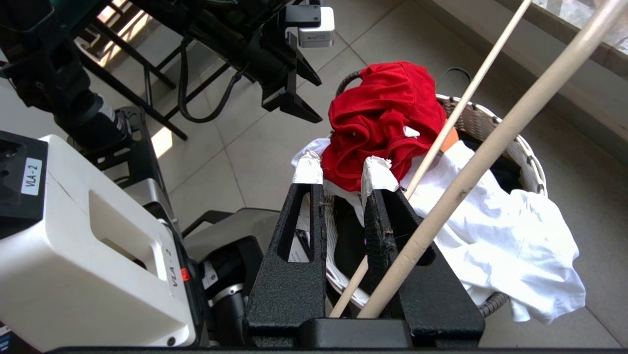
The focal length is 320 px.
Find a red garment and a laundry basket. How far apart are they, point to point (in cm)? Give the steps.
Red garment: pixel (382, 117), depth ≈ 45.5 cm
Laundry basket: pixel (530, 157), depth ≈ 41.4 cm
Offset in the image plane ≈ 19.4 cm
Depth offset = 45.5 - 41.4 = 4.1 cm
Total distance = sqrt(offset in the image plane^2 + depth offset^2) = sqrt(19.4^2 + 4.1^2) = 19.8 cm
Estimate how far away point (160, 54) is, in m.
1.51
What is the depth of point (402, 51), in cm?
100.3
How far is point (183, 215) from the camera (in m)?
1.26
